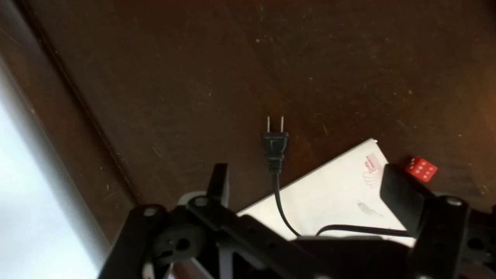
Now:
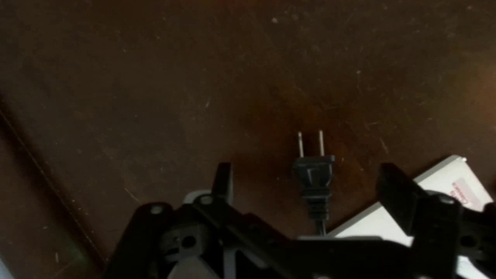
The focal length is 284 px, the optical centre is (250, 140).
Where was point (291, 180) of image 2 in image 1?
[262, 149]
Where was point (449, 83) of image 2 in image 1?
[371, 90]
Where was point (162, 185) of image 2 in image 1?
[177, 146]
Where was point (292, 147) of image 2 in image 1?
[262, 125]
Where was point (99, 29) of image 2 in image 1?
[142, 40]
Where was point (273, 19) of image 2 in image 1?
[257, 40]
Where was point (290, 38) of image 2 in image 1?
[267, 53]
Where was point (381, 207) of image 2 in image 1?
[319, 170]
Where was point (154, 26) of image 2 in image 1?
[178, 40]
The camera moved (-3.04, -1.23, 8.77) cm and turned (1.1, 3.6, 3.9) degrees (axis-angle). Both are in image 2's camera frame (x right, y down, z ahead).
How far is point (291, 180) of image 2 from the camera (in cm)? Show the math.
Same point in image 1: (262, 149)
Lens distortion: small
With the camera's turn undone = (262, 149) rotated by (-1.1, -3.6, -3.9) degrees = (245, 154)
Shift in x = 245 − 291 = -46 px
Pixels from centre = 245 − 250 = -5 px
Depth = (focal length × move right − pixels from centre × move ahead) ÷ shift = (284 × (-3.04) − (-5) × 8.77) ÷ (-46) = (-863.36 − (-43.85)) ÷ (-46) = -819.51 ÷ (-46) = 17.8 cm
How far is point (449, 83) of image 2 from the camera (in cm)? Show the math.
Same point in image 1: (371, 90)
Lens distortion: small
With the camera's turn undone = (371, 90) rotated by (-1.1, -3.6, -3.9) degrees = (347, 89)
Shift in x = 347 − 449 = -102 px
Pixels from centre = 347 − 250 = 97 px
Depth = (focal length × move right − pixels from centre × move ahead) ÷ shift = (284 × (-3.04) − 97 × 8.77) ÷ (-102) = (-863.36 − 850.69) ÷ (-102) = -1714.05 ÷ (-102) = 16.8 cm
